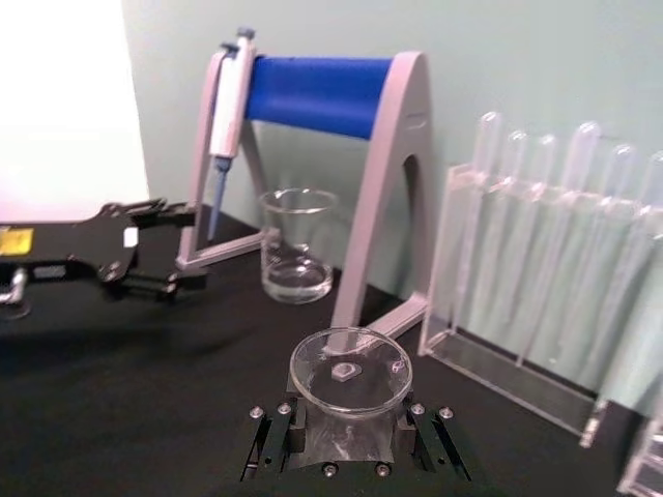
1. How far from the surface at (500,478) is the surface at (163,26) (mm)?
Around 862 mm.
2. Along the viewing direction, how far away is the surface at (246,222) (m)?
Around 0.724 m.
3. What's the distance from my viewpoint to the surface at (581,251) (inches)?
Around 13.6 in.
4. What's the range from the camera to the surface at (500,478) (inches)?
Around 11.2 in.
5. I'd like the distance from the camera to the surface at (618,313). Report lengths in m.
Around 0.338 m.
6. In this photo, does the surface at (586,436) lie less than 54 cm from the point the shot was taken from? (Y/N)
Y.
